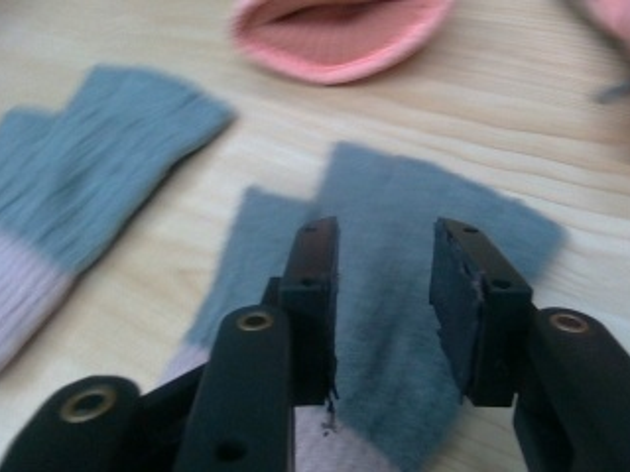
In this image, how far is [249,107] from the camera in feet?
0.695

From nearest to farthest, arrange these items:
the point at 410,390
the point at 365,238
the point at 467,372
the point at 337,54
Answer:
the point at 467,372, the point at 410,390, the point at 365,238, the point at 337,54

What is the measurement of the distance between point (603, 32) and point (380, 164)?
0.130m

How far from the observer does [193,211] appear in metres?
0.189

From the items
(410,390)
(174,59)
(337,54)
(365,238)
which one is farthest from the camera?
(174,59)

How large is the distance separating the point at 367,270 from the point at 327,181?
0.049 m

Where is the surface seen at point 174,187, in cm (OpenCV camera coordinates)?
(-6.3, -2.2, 19.7)

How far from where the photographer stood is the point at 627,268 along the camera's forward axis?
0.143 m

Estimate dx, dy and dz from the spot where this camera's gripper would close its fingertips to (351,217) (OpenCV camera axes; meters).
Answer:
(-0.002, -0.014, 0.054)

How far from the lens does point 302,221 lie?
0.573ft

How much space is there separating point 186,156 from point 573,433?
191 mm

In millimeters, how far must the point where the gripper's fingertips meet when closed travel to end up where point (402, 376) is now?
33

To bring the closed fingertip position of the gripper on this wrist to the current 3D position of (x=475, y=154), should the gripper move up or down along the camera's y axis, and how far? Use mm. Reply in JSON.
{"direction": "up", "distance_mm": 41}

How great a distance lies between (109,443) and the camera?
5.0 cm

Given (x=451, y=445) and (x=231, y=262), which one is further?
(x=231, y=262)

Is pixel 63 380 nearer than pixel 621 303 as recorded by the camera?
No

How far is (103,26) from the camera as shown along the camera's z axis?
0.264 metres

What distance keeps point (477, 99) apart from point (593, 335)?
151mm

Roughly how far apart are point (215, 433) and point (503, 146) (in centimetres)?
16.7

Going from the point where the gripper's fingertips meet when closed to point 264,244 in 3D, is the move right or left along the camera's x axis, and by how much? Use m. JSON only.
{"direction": "left", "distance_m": 0.036}

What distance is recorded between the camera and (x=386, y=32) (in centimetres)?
18.2

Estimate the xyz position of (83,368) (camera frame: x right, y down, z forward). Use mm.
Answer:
(-86, 50, 166)

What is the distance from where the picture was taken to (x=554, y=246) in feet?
0.493

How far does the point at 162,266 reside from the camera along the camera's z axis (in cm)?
18.0

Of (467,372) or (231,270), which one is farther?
(231,270)

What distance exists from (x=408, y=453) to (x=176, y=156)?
161 mm

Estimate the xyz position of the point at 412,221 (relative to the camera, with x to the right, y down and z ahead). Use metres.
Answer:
(0.036, -0.006, 0.156)
